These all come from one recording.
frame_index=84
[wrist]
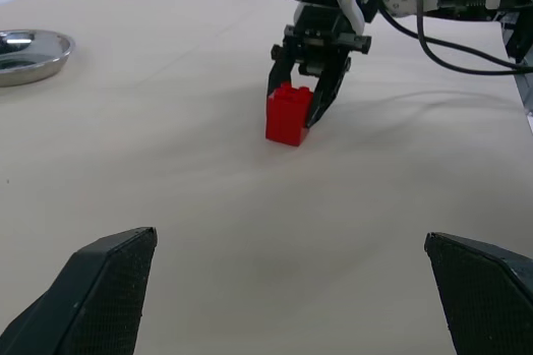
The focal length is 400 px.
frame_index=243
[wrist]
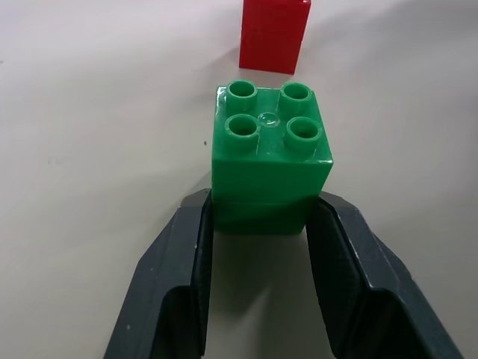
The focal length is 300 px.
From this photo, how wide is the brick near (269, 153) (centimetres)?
Around 3.2 cm
